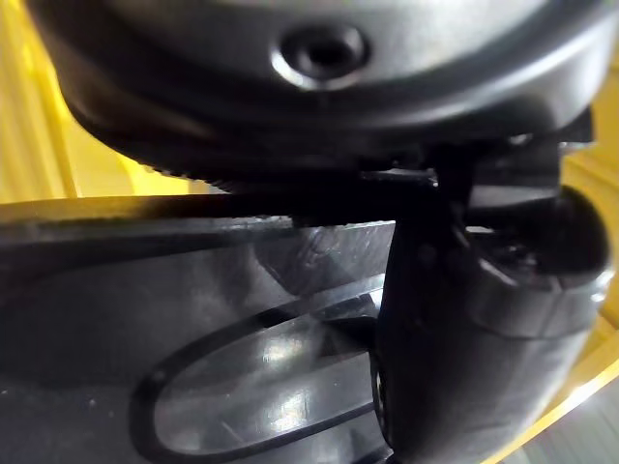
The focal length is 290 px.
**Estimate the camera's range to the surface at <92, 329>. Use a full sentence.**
The surface at <92, 329> is at a depth of 6.5 centimetres.

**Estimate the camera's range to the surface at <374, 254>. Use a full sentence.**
The surface at <374, 254> is at a depth of 8.8 centimetres.

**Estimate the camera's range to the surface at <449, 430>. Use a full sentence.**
The surface at <449, 430> is at a depth of 6.6 centimetres.

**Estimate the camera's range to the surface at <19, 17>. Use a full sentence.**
The surface at <19, 17> is at a depth of 11.9 centimetres.

